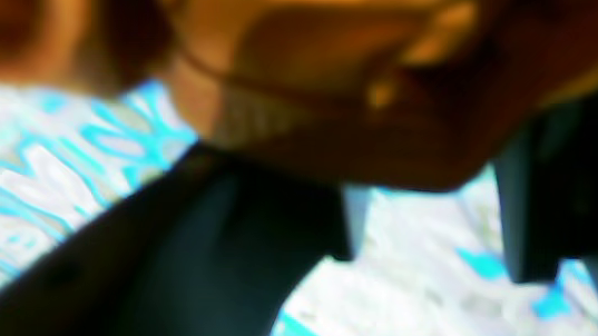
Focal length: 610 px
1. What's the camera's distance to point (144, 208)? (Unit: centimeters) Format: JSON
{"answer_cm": 7.9}
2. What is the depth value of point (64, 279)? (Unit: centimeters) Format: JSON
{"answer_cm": 6.9}
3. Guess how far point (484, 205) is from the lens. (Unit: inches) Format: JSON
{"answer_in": 6.4}
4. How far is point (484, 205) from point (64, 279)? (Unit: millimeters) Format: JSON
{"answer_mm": 119}
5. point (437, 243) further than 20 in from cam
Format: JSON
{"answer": false}
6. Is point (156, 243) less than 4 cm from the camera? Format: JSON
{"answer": false}
